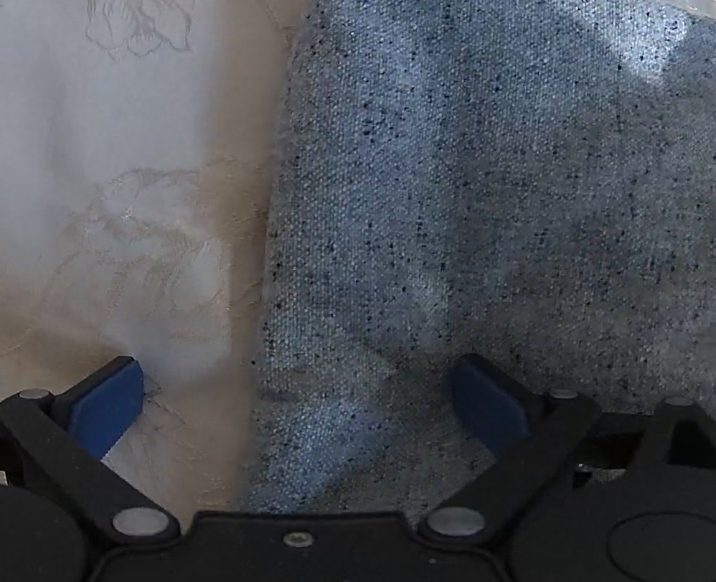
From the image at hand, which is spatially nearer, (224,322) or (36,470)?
(36,470)

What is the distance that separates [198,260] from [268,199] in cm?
2.5

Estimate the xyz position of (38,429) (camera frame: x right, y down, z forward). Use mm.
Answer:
(-53, 25, 77)

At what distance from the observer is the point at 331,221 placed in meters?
0.130

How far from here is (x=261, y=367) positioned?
0.416ft

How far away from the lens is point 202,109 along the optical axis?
142mm

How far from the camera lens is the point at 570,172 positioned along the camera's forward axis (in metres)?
0.139

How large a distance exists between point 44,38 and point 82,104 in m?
0.033

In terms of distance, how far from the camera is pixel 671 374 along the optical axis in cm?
13.6

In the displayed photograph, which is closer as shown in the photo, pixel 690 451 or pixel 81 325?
pixel 690 451

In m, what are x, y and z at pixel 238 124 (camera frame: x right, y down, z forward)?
(-0.033, -0.047, 0.143)

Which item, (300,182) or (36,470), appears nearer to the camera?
(36,470)

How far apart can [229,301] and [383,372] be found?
43 millimetres

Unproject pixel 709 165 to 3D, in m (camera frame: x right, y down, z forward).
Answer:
(0.112, -0.036, 0.139)

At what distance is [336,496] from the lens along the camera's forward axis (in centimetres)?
12.5

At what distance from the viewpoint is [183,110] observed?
14.1cm

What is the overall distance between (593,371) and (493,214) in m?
0.052

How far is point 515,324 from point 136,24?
0.145 metres

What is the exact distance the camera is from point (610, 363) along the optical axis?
0.450 ft

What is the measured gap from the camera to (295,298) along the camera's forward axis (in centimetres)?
12.8

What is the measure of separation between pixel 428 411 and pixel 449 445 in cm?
1.0
